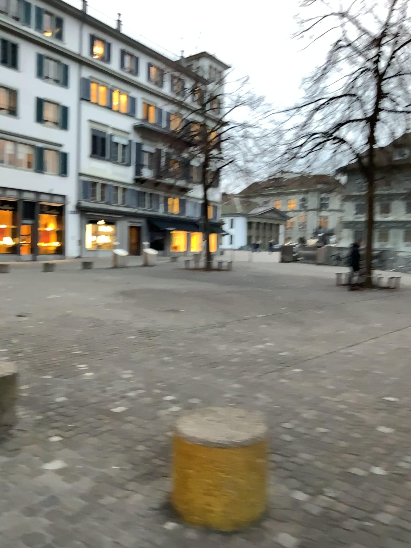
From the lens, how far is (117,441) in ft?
10.1

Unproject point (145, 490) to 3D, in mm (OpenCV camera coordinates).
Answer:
(-320, 1204, 2477)

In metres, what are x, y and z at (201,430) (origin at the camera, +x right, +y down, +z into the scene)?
(-0.02, 0.82, 2.30)

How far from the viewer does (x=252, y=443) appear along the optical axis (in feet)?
6.94

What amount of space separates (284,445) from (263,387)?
1196 millimetres

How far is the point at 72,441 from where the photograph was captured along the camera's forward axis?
3047 millimetres

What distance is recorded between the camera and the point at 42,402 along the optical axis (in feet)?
12.1

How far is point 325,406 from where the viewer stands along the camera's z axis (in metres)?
3.84

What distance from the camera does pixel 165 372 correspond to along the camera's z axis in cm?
462

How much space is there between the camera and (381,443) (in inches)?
124

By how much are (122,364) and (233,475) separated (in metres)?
3.00

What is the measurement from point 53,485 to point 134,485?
444 millimetres

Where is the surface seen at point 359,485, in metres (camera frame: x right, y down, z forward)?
(0.87, 1.23, 2.58)

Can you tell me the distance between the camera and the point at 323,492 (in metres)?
2.50

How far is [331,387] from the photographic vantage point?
4.35 meters
